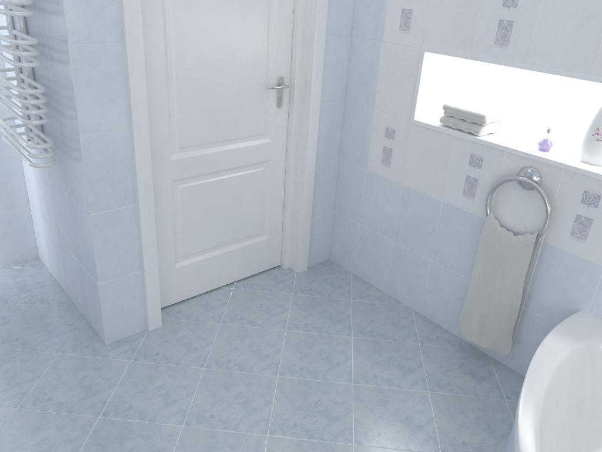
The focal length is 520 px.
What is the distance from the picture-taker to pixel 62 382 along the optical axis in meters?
2.20

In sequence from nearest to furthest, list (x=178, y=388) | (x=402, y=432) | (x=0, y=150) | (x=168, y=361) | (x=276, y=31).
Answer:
(x=402, y=432) → (x=178, y=388) → (x=168, y=361) → (x=276, y=31) → (x=0, y=150)

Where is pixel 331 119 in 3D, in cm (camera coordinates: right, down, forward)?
(17, -58, 285)

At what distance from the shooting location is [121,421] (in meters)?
2.03

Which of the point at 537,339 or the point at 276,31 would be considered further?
the point at 276,31

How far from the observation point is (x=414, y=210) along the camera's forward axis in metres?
2.68

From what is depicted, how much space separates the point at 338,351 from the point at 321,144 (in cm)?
111

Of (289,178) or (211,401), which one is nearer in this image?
(211,401)

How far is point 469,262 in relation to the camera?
8.19 feet

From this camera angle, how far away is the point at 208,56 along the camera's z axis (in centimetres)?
236

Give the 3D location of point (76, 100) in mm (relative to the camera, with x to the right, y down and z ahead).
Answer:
(-837, -465, 1941)

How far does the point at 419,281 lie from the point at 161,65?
166cm

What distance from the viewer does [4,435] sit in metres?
1.94

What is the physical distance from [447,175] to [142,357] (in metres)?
1.65

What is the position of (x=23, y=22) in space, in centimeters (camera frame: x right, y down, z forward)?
(-115, -84, 216)

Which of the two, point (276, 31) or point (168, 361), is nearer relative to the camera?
point (168, 361)

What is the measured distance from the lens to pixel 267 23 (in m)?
2.49

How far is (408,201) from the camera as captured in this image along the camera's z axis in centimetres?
269

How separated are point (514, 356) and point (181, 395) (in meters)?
1.52

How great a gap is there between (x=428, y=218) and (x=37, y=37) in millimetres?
1922

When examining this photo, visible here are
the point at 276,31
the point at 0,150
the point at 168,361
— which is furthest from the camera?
the point at 0,150

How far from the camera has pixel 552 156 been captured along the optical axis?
2120 millimetres

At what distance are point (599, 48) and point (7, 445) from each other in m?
2.57
